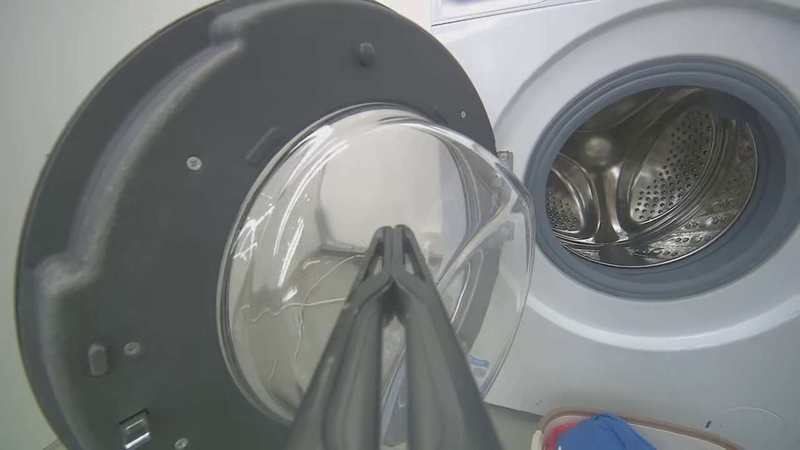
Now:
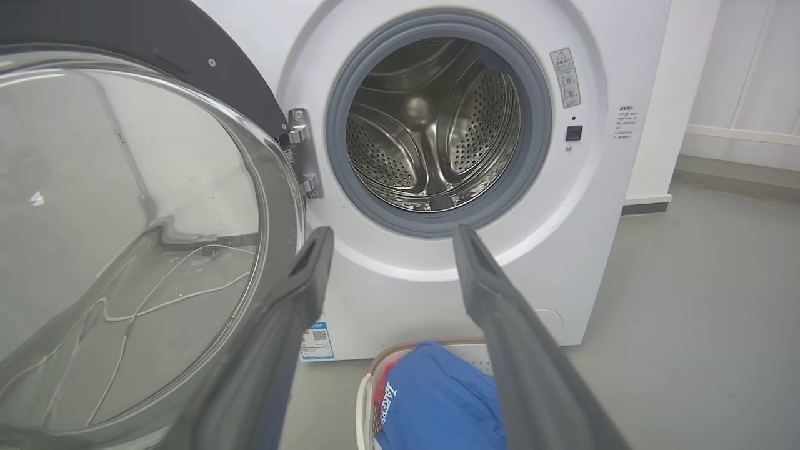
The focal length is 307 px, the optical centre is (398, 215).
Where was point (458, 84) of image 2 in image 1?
[652, 125]
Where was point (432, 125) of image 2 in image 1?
[614, 167]
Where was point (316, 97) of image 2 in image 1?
[524, 141]
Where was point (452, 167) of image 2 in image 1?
[632, 215]
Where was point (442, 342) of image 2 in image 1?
[626, 418]
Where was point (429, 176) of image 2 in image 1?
[600, 222]
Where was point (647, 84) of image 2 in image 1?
out of view
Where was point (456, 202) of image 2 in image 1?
[660, 261]
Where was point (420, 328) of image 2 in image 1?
[589, 394]
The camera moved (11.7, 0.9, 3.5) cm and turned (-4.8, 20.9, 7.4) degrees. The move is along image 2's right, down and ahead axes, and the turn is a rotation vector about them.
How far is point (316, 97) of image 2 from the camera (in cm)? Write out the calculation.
In image 1: (524, 141)
Lens distortion: small
Corrected for the turn = (524, 141) rotated by (4.8, -20.9, -7.4) degrees = (396, 111)
Disparity in x = 396 − 316 = 80 px
Pixels from centre = 396 − 398 = -2 px
Depth = (focal length × move right − pixels from centre × move ahead) ÷ disparity = (307 × 11.7 − (-2) × 3.5) ÷ 80 = (3591.9 − (-7)) ÷ 80 = 3598.9 ÷ 80 = 45.0 cm
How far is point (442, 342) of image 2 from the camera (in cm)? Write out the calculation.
In image 1: (626, 418)
Lens distortion: too large to triangulate
Estimated depth ≈ 54.1 cm
